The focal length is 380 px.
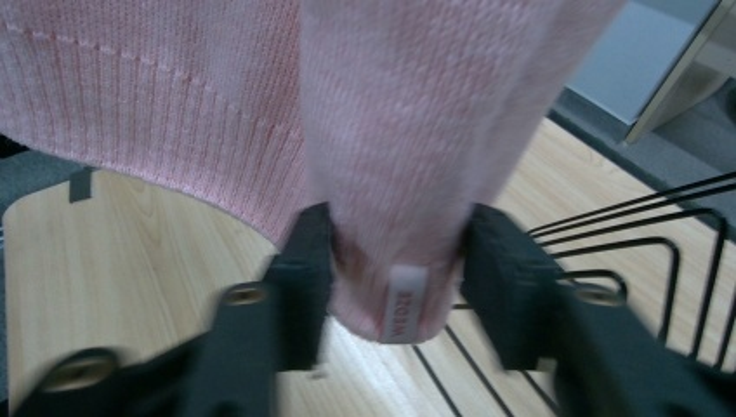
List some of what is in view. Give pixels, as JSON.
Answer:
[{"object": "small white label", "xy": [405, 304]}]

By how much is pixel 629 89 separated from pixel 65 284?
1511mm

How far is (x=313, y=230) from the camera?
89 millimetres

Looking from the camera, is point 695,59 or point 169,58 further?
point 695,59

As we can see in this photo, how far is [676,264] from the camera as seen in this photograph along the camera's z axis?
0.344 meters

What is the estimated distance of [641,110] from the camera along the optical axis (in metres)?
1.224

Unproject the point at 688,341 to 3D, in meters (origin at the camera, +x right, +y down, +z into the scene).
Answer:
(0.260, 0.107, 0.302)

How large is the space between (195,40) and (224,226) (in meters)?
0.275

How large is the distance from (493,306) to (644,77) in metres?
1.446

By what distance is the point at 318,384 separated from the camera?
0.926 feet

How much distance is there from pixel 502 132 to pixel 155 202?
1.313 feet

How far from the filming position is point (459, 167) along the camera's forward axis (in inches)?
3.18

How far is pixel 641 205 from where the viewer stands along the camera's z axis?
1.275ft

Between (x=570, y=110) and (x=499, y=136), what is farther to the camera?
(x=570, y=110)

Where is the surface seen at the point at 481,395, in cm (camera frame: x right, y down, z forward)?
(8.5, 13.7, 27.7)

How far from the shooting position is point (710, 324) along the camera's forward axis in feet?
1.021

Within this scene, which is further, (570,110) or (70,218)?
(570,110)

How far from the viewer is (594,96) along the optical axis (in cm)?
133.6
